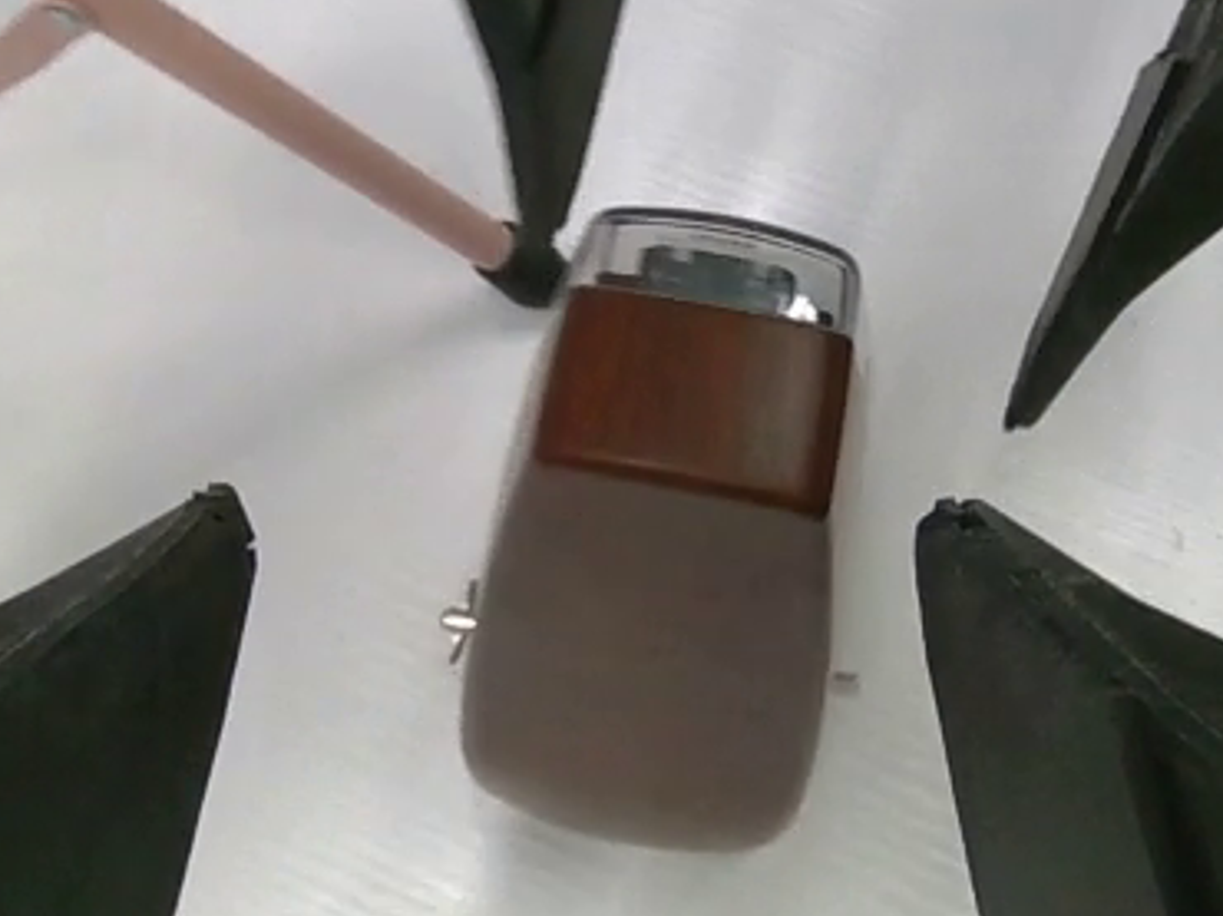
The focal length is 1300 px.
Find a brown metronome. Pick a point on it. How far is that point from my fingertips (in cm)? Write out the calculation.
Where the fingertips would meet: pixel (587, 533), depth ≈ 14.9 cm
Brown metronome: pixel (652, 603), depth ≈ 18.0 cm
Forward = object depth − fingertip depth = 18.0 − 14.9 = 3.1 cm
Right of the fingertips ≈ 0.8 cm
Down from the fingertips ≈ 1.4 cm
Total distance = √(forward² + right² + down²) = √(3.1² + 0.8² + 1.4²) = 3.5 cm
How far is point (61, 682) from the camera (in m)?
0.10
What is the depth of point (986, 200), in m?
0.39
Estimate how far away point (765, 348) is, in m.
0.16
